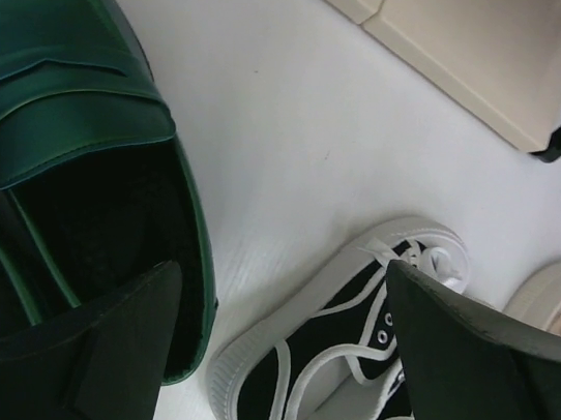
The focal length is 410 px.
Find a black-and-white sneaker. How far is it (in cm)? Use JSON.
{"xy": [285, 393], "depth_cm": 24.2}
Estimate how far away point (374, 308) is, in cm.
28.0
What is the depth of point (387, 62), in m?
0.346
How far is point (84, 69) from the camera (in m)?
0.178
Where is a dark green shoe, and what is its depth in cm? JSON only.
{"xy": [72, 127], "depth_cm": 16.7}
